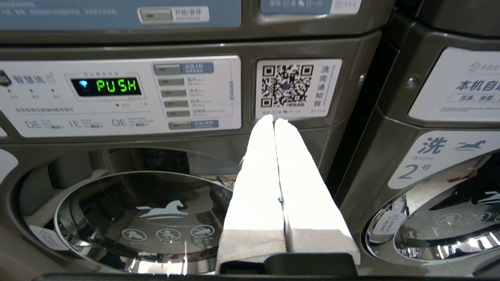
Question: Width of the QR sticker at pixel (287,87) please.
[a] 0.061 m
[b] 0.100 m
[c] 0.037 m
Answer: [b] 0.100 m

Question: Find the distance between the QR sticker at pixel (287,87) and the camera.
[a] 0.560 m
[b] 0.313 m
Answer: [b] 0.313 m

